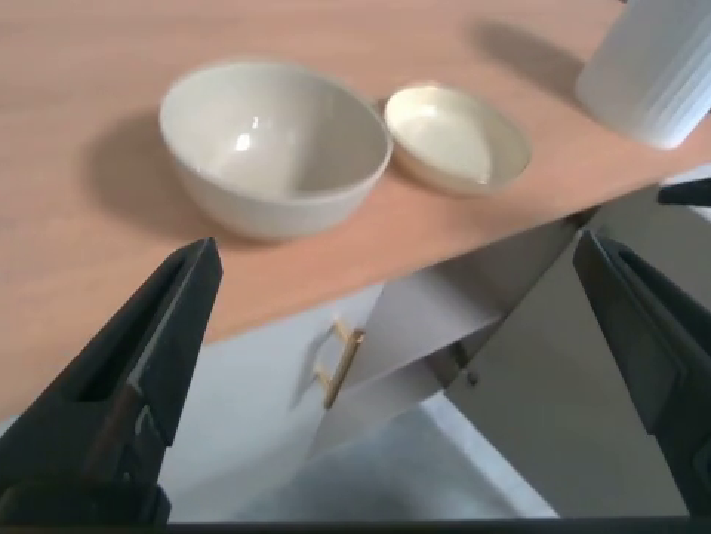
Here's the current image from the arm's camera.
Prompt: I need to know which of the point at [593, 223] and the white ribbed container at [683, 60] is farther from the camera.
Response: The point at [593, 223]

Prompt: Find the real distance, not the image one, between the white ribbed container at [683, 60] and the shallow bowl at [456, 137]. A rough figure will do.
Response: Approx. 21 cm

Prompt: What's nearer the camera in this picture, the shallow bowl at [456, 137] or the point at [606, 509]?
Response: The shallow bowl at [456, 137]

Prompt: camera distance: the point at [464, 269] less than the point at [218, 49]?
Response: Nope

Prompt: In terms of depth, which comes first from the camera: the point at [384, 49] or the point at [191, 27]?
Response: The point at [191, 27]

